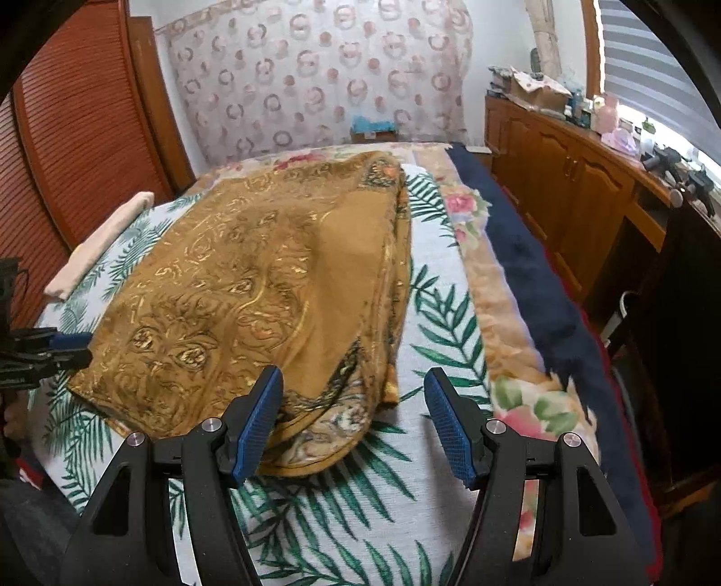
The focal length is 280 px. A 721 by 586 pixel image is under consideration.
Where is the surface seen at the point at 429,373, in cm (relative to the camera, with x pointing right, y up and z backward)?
(3.2, -3.1, -11.0)

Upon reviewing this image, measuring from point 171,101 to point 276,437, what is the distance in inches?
102.27

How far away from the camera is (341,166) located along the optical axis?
304 mm

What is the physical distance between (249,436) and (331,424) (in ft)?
0.17

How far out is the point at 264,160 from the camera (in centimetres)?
132.1

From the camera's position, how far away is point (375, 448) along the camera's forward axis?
120 mm

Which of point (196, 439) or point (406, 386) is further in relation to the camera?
point (406, 386)

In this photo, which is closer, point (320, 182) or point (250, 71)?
point (320, 182)

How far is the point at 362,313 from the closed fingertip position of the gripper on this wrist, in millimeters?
33

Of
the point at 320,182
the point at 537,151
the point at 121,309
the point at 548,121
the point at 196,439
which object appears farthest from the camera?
the point at 537,151

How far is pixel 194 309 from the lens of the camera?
0.517 feet

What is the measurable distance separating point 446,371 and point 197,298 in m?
0.16

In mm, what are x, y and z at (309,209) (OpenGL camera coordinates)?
(-34, 70, -210)

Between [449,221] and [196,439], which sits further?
[449,221]

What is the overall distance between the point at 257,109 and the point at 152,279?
6.827 ft

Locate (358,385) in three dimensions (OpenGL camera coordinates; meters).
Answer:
(0.002, -0.040, -0.124)

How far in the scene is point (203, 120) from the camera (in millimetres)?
1664

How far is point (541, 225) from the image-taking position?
1.22 m

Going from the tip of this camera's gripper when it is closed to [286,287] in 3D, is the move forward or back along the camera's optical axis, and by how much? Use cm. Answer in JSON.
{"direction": "forward", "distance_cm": 4.1}

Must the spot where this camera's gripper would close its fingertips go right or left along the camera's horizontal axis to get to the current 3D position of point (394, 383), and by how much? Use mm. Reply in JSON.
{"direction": "right", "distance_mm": 19}

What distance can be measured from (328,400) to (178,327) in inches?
4.26

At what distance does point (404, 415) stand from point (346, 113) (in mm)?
2107

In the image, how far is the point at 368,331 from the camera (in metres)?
0.14

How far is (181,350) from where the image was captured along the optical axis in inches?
5.65

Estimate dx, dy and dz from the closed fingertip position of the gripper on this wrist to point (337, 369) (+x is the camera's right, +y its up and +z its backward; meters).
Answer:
(-0.008, 0.002, -0.001)

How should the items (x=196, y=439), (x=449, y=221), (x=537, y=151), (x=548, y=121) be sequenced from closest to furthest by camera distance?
(x=196, y=439) < (x=449, y=221) < (x=548, y=121) < (x=537, y=151)

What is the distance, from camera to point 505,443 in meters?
0.06
